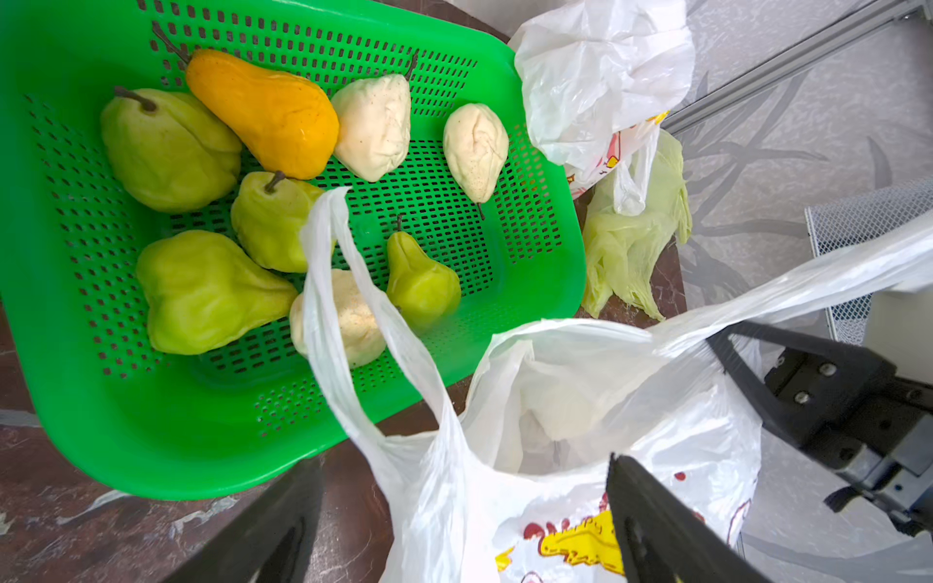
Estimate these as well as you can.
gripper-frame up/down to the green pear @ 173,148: up: 7 cm
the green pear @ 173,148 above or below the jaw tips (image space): above
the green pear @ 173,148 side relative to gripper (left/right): left
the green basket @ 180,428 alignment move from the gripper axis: left: 15 cm and down: 5 cm
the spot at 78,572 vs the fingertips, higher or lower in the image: lower
